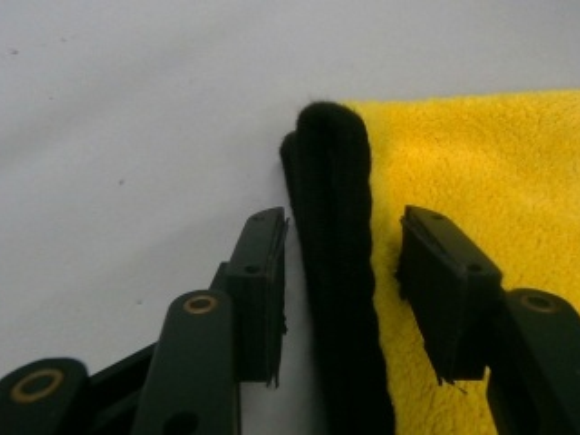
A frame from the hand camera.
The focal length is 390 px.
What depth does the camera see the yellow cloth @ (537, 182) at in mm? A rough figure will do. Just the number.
122

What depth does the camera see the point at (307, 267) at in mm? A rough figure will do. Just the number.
98

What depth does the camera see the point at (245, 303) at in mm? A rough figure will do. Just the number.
71

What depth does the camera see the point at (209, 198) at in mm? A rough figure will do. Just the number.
121

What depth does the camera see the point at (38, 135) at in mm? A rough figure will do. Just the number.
121

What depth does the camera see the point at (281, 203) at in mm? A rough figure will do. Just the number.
114

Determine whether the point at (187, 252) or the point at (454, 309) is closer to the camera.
point at (454, 309)

